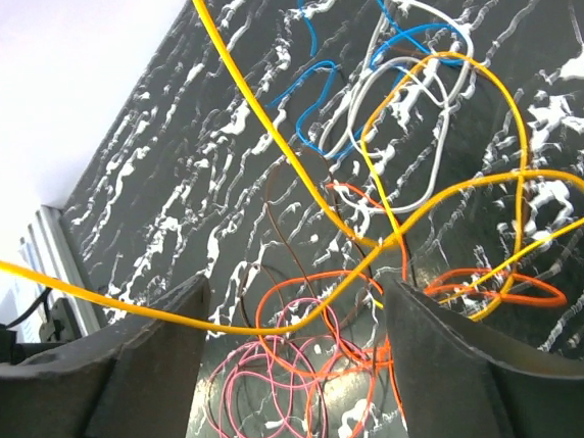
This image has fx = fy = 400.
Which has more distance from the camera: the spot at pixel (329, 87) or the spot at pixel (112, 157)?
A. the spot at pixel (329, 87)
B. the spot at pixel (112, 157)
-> B.
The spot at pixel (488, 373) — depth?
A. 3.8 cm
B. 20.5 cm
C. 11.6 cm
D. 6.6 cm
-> D.
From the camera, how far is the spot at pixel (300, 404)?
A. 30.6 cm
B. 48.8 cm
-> A.
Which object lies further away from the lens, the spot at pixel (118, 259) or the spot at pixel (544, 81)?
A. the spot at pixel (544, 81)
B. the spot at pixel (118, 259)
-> B.
